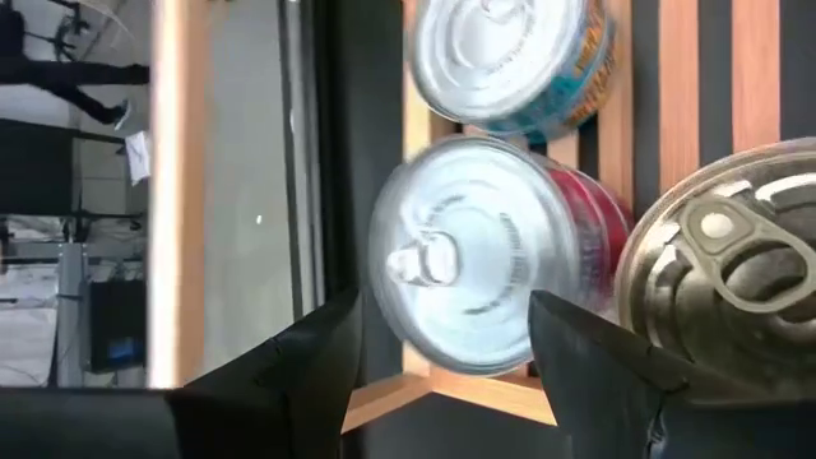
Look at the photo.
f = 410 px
The round silver-lidded tin at [511, 58] sideways from the fingers: how far, in cm? A rough figure will do.
right by 3 centimeters

To get the round silver-lidded tin at [511, 58] straight ahead of the gripper, up or down in its camera view?
up

How far is the round silver-lidded tin at [511, 58] in front of your fingers, counting only the direction they point, in cm? A rough figure will do.
around 9 centimeters

